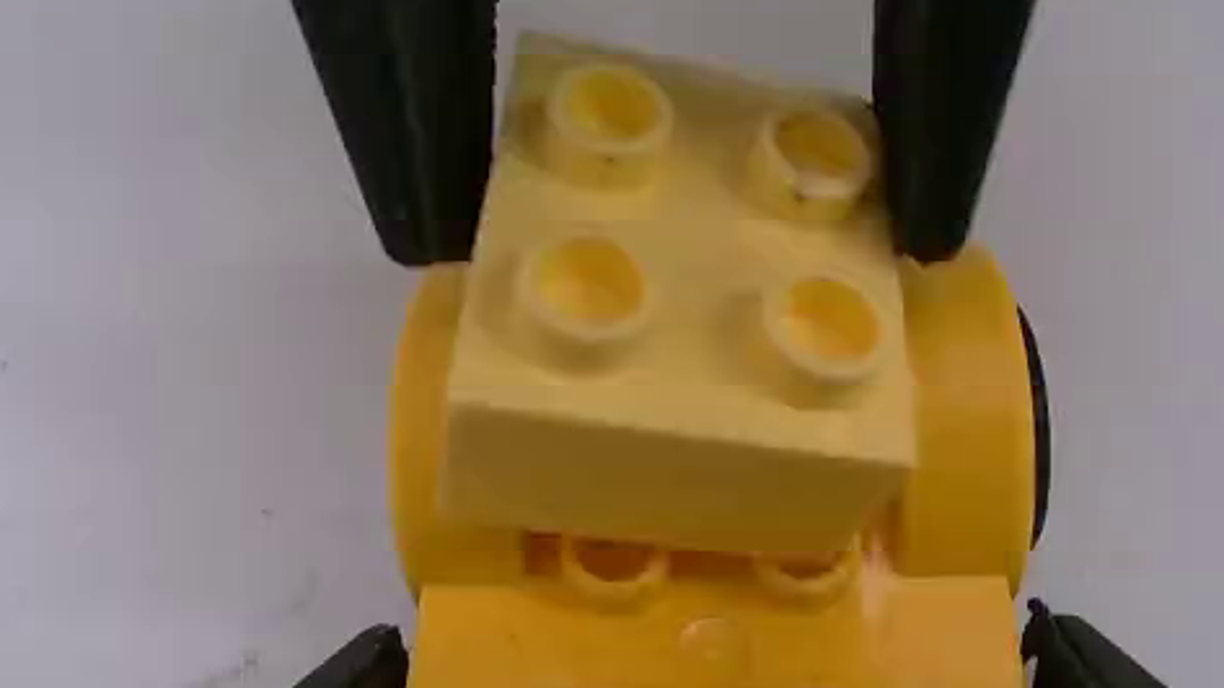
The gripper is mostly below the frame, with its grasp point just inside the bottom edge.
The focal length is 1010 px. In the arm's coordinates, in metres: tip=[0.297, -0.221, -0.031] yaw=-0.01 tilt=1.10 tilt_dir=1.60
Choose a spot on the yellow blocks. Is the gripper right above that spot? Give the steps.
Yellow blocks: at (710, 640)
Where the gripper would land: (723, 679)
Offset right in the picture ≈ 0.000 m
Offset up in the picture ≈ -0.001 m
Picture right, in the arm's axes = (cos(yaw), sin(yaw)) = (cos(-0.01), sin(-0.01)) = (1.000, -0.010)
Picture up, in the arm's axes = (-sin(yaw), cos(yaw)) = (0.010, 1.000)
Move = offset right × picture right + offset up × picture up = 0.000 × (1.000, -0.010) + (-0.001) × (0.010, 1.000) = (0.000, -0.001) m
Goal = tip + move = (0.297, -0.221) + (0.000, -0.001) = (0.297, -0.222) m
Distance to move = √(0.000² + (-0.001)²) = 0.001 m
Lined up (within 0.02 m)? 0.001 < 0.02, so yes
